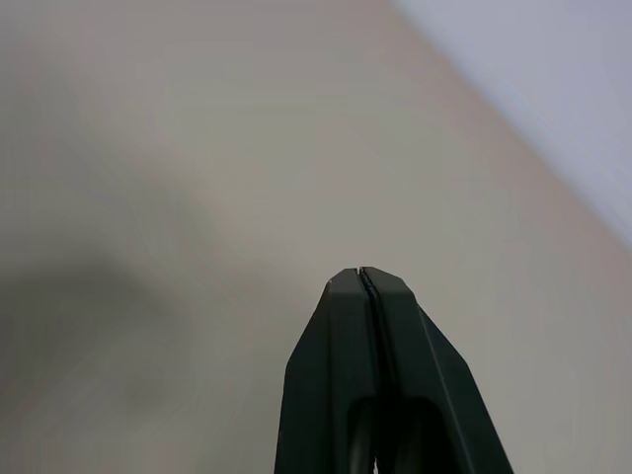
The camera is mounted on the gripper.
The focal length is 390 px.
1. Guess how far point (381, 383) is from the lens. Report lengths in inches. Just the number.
2.5
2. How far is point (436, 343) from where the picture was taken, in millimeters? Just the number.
70
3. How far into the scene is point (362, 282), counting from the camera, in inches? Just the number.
3.2
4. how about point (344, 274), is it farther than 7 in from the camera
no
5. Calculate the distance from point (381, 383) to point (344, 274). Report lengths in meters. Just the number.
0.030
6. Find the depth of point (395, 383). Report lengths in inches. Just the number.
2.4
